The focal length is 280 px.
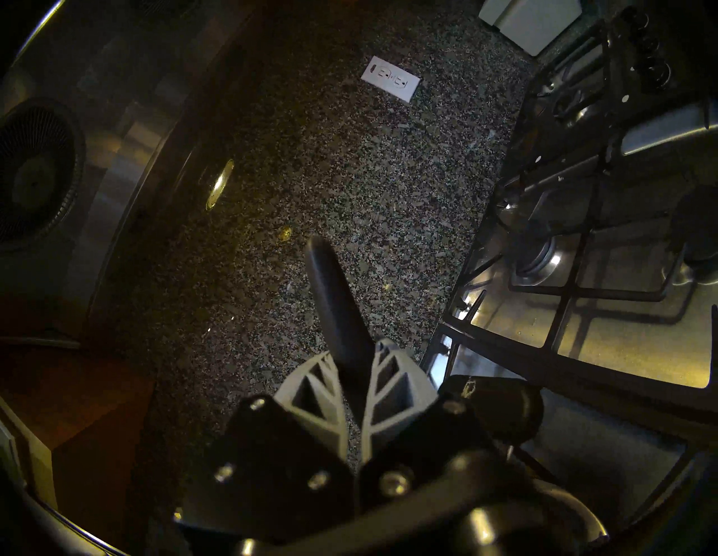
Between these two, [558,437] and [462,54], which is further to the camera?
[462,54]

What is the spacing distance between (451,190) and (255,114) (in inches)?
16.41

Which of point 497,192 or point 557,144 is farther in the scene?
point 497,192

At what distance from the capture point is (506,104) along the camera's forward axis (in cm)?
57.0

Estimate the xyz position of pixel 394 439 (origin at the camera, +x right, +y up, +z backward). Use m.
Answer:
(0.010, -0.041, -0.066)

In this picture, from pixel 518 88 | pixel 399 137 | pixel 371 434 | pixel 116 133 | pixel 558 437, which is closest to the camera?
pixel 371 434

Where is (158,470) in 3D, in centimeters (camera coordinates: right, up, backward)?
(-40.5, -40.4, -46.5)

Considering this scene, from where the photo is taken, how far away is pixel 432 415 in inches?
2.82

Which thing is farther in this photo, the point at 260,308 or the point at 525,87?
the point at 525,87

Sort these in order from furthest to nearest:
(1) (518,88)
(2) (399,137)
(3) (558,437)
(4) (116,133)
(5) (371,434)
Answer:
1. (1) (518,88)
2. (2) (399,137)
3. (4) (116,133)
4. (3) (558,437)
5. (5) (371,434)

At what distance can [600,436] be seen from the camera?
0.575 feet

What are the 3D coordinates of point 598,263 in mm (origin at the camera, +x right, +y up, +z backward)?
(237, 12, -231)

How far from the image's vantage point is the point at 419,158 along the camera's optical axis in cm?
54.0

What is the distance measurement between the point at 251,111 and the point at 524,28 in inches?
26.60

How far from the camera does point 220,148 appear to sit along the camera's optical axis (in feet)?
1.598

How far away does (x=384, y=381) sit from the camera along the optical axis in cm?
9.5

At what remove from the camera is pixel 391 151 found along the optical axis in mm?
532

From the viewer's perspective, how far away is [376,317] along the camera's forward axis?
0.526 m

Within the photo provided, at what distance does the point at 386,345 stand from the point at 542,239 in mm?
324

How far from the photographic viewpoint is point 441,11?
550 mm

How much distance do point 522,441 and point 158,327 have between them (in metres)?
0.569

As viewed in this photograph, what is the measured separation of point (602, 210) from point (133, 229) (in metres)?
0.686

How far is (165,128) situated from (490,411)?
1.961 ft
